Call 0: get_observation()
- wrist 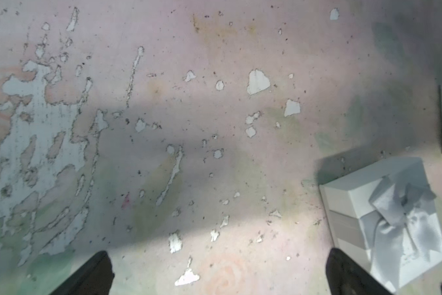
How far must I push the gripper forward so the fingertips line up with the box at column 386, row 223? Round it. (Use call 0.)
4 centimetres

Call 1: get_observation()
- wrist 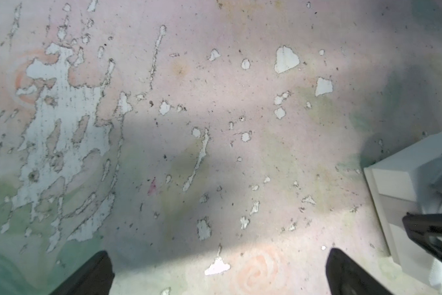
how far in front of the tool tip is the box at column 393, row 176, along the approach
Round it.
5 centimetres

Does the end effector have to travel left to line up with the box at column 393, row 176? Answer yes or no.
no

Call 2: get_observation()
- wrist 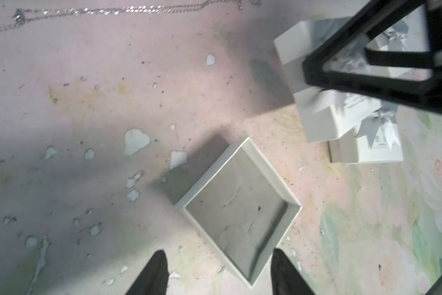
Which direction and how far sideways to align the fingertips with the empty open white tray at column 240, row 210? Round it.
right 2 centimetres

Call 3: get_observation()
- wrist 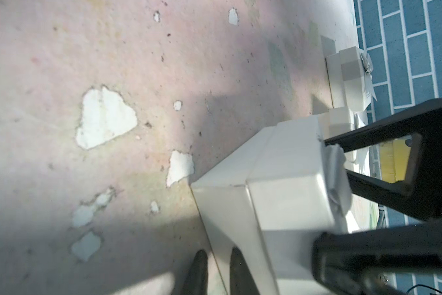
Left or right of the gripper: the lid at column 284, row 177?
right

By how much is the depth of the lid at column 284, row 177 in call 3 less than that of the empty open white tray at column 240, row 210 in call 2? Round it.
11 centimetres

